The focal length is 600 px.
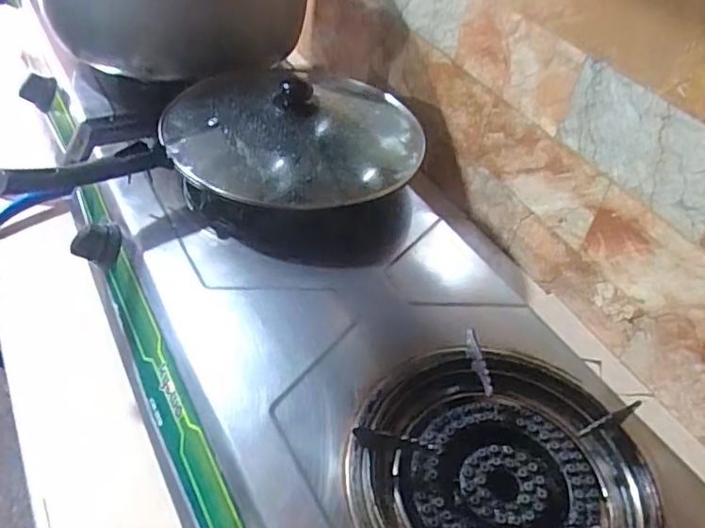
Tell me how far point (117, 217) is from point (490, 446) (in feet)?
1.499

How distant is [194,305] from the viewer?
1.913 ft

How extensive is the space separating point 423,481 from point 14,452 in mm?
1438

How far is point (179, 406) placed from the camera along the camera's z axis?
0.518 meters

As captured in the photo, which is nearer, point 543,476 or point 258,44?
point 543,476

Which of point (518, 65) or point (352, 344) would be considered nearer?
point (352, 344)

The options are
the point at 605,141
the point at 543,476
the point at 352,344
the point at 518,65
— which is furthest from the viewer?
the point at 518,65

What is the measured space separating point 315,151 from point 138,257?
8.63 inches

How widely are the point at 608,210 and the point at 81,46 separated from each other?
69.8 cm

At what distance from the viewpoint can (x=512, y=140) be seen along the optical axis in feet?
2.424

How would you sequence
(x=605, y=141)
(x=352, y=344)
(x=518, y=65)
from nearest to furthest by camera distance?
(x=352, y=344)
(x=605, y=141)
(x=518, y=65)

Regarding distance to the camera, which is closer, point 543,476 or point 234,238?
point 543,476

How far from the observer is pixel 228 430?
47.5 cm

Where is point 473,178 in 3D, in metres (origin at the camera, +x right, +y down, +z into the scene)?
(0.168, -0.119, 0.834)

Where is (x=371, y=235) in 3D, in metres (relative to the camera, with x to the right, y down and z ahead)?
(0.021, -0.031, 0.645)

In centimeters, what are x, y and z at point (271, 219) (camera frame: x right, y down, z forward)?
(-8.4, -4.7, 62.8)

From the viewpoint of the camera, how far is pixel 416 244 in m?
0.647

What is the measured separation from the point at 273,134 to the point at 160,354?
0.870 ft

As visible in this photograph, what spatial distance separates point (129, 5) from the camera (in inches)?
27.45

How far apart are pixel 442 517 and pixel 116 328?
37.2cm

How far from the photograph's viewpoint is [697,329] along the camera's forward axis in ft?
1.935

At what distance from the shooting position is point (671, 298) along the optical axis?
23.83 inches

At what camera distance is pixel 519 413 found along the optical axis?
1.677 feet
